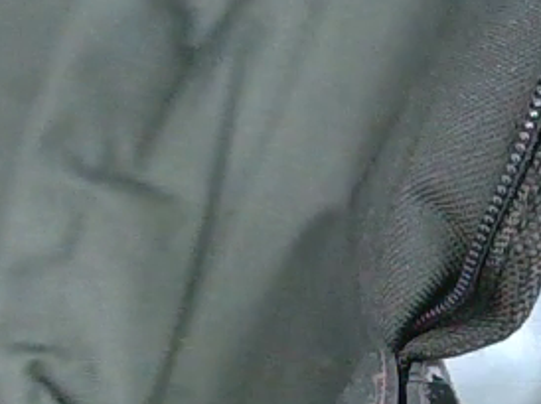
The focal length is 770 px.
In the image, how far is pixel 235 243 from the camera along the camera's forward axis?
0.940 feet

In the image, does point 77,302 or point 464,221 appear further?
point 77,302

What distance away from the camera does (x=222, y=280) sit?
0.29 m

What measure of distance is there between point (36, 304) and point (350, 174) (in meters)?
0.12

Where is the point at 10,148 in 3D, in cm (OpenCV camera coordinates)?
(-9.8, -1.9, 31.9)

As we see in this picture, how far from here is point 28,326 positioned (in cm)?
28.4

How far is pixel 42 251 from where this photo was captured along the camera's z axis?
0.28 metres

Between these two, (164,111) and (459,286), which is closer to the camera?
(459,286)

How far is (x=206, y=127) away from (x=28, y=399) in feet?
0.38

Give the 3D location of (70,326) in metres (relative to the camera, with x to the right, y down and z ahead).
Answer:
(-0.069, 0.044, 0.282)

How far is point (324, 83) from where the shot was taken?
11.12 inches

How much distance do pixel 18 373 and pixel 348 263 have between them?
12.3cm

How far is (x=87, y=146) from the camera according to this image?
0.28 m

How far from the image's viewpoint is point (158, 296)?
284 mm

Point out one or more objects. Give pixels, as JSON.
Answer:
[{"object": "zip", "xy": [532, 134]}]

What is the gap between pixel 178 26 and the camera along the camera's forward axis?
29.2 cm

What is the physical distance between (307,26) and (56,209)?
0.358 ft

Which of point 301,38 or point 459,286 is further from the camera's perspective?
point 301,38
